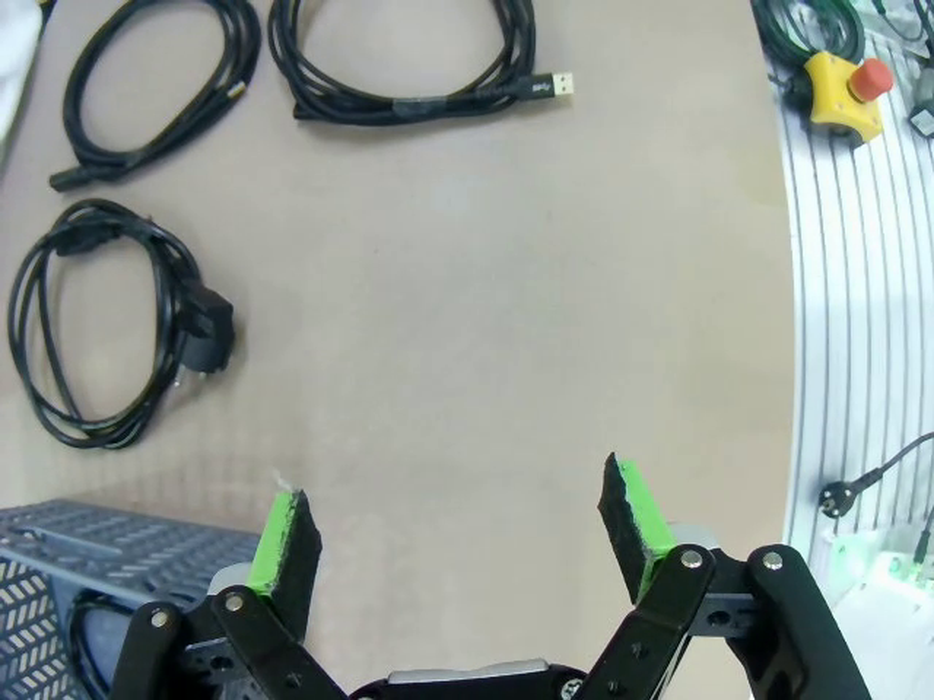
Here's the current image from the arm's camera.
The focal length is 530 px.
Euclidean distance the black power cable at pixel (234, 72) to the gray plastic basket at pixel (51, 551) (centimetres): 30
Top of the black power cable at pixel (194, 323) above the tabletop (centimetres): 4
